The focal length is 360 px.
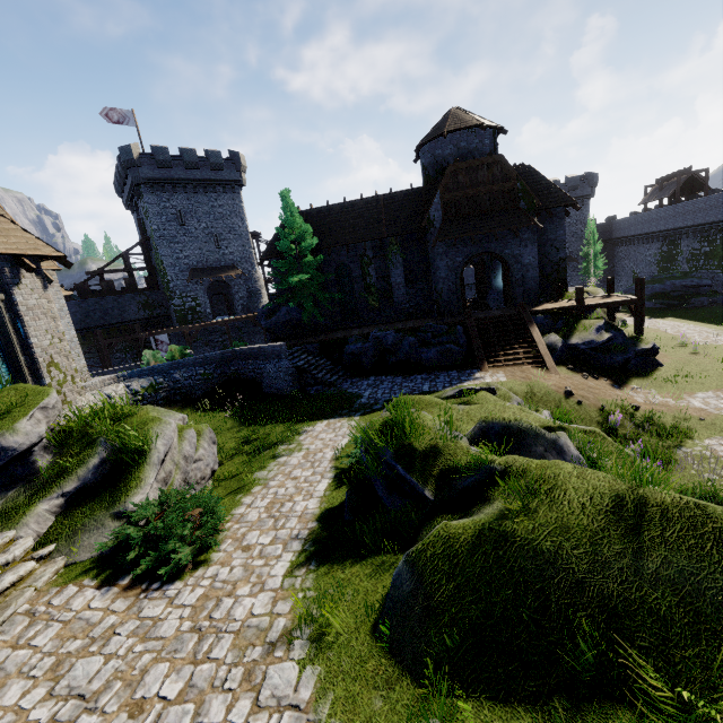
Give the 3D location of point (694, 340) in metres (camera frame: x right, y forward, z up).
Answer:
(22.04, 23.95, 1.38)

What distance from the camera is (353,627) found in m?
4.85

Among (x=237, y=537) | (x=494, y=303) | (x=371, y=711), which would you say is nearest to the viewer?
(x=371, y=711)

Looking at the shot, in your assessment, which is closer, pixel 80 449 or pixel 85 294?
pixel 80 449

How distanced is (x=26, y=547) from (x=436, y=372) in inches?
630

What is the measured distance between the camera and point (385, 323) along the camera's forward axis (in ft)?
84.1

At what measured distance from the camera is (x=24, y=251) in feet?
41.4

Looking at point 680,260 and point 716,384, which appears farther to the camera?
point 680,260

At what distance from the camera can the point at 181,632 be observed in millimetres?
5211

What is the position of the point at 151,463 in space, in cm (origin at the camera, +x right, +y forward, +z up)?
(-474, 818, -231)

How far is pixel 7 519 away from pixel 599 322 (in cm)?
2303

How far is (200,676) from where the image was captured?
4.50m

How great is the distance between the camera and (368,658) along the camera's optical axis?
174 inches

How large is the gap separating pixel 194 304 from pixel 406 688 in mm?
40119

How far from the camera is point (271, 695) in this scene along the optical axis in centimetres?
415

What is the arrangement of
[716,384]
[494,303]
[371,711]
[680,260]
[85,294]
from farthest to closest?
1. [680,260]
2. [85,294]
3. [494,303]
4. [716,384]
5. [371,711]

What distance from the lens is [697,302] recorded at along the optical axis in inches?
1371

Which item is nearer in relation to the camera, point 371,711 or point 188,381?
point 371,711

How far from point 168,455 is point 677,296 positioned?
46.7 meters

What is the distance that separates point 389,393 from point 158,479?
10.3m

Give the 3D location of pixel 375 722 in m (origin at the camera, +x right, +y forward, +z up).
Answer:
(0.15, 3.77, -3.77)

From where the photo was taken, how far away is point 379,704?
3.94m

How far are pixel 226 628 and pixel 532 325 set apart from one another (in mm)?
18824
